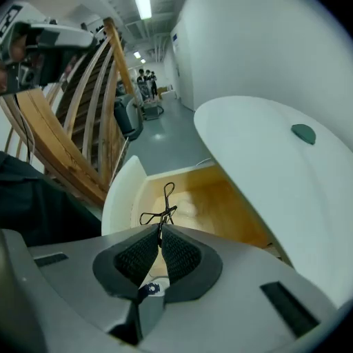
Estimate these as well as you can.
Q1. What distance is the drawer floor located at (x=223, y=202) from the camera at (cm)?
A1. Close to 31.6 centimetres.

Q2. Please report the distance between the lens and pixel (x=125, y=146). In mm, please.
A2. 1447 millimetres.

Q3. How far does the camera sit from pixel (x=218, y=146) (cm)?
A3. It's about 13.3 centimetres away.

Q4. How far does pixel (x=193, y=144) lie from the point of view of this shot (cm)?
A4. Estimated at 146.1 centimetres.

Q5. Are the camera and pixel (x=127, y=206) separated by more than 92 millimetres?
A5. Yes.

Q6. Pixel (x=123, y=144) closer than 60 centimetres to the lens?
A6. No.

